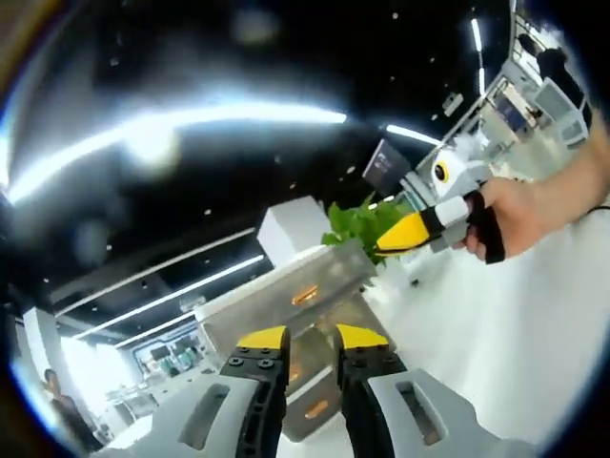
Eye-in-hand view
The actual distance between the point at 174,362 and the point at 161,343 is close to 58cm.
The point at 174,362 is at a depth of 338cm.
Of the point at 440,110 and the point at 161,343, the more distant from the viewpoint is the point at 440,110.
